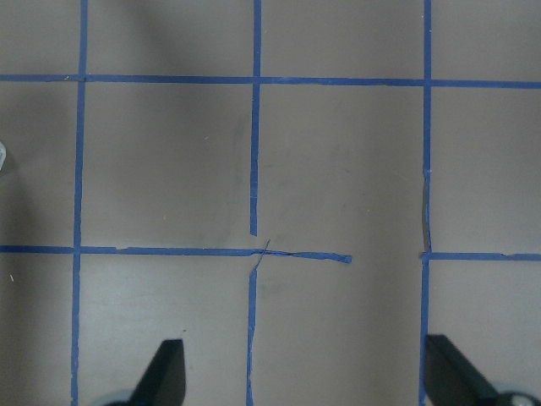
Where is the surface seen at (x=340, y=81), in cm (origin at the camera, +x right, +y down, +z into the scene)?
(9.5, -16.9, 54.3)

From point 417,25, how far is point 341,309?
406mm

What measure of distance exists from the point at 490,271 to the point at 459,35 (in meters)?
0.330

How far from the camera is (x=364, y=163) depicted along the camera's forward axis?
0.543m

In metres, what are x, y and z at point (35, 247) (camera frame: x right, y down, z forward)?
(-0.328, 0.060, 0.543)

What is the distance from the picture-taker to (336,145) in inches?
21.37

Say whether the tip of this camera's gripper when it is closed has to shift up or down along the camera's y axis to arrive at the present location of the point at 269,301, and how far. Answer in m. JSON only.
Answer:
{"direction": "down", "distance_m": 0.077}

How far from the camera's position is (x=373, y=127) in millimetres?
543

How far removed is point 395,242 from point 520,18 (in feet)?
1.172

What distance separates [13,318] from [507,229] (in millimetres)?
698

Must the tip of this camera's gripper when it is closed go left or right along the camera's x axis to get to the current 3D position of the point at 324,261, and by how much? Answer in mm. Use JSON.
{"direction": "right", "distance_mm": 61}

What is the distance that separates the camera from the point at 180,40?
543 millimetres

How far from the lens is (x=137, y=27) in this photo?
543mm

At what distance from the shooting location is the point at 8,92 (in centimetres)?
54.2

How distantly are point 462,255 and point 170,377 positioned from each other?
0.512m

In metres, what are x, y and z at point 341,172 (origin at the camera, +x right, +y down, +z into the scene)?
(0.097, -0.044, 0.543)

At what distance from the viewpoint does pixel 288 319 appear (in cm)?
54.4

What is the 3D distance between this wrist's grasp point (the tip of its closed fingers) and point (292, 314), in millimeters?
395

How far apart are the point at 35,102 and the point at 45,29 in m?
0.103

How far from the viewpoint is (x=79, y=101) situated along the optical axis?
0.543m

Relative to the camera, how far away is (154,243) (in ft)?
1.782

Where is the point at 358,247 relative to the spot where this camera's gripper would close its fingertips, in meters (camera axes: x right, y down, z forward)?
(0.108, 0.002, 0.383)
